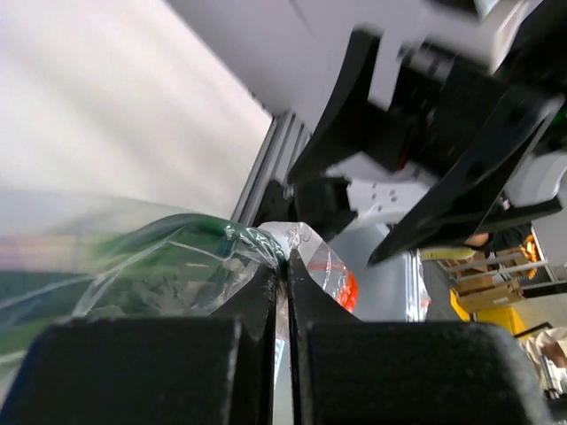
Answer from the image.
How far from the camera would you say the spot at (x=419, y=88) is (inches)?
9.4
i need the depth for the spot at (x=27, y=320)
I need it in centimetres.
27.8
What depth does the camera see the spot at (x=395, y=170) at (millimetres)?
272
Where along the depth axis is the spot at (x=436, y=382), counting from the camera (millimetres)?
30
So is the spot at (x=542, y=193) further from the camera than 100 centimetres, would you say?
No
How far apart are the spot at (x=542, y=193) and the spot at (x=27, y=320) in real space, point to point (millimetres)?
573
